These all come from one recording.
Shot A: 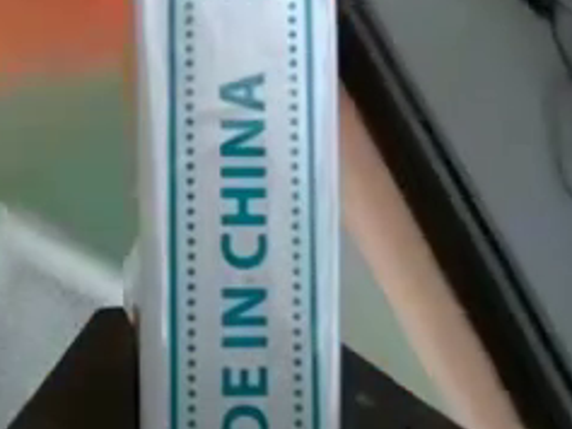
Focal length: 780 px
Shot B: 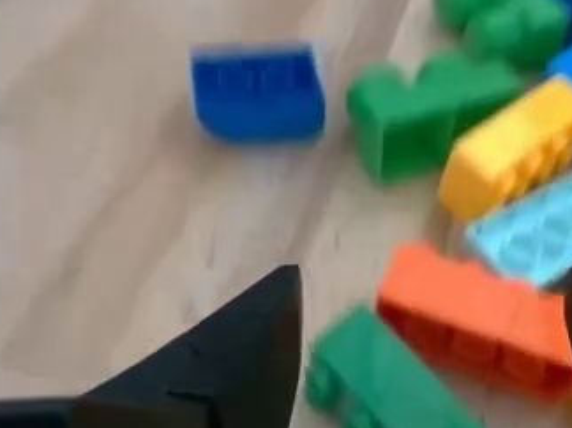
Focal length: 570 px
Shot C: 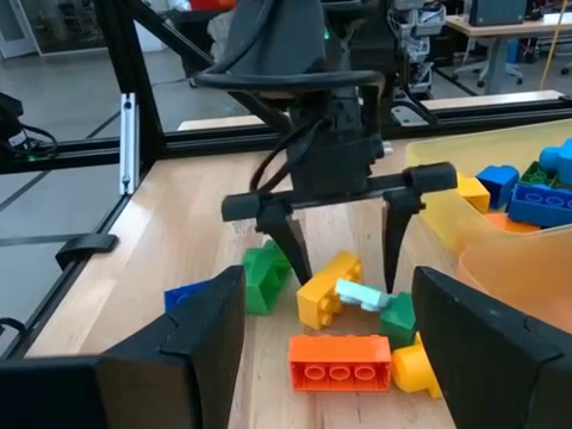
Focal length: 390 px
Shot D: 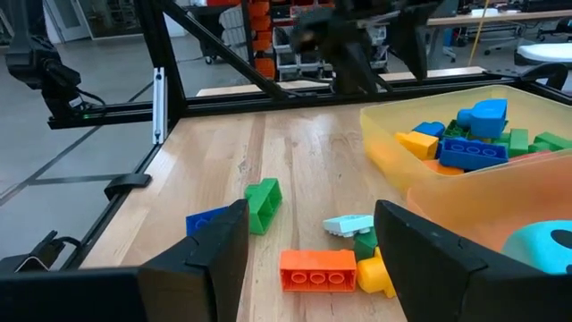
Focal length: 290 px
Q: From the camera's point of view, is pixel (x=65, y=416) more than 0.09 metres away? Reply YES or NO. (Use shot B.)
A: NO
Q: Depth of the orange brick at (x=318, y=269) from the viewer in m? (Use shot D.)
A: 0.237 metres
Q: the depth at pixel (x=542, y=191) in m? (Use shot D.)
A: 0.295 metres
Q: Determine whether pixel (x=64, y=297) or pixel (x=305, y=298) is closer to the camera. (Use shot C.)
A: pixel (x=305, y=298)
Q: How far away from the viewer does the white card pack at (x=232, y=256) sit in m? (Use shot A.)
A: 0.066 metres
